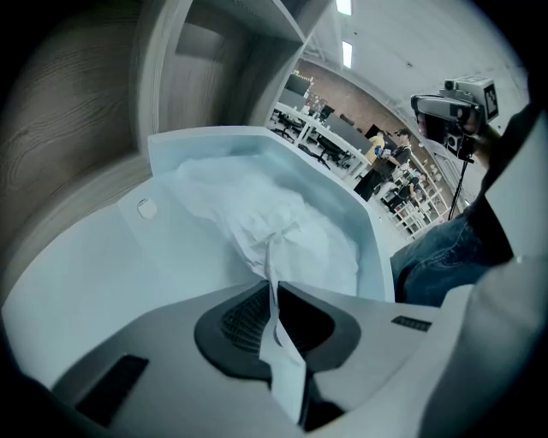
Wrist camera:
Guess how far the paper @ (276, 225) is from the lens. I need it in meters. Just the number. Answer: 0.163
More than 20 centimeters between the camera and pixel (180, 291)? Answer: No
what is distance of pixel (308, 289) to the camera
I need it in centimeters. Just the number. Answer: 8.8
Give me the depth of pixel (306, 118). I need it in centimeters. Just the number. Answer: 169.9
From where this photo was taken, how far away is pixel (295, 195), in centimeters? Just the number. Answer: 21.2
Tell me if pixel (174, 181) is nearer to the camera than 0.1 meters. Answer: No
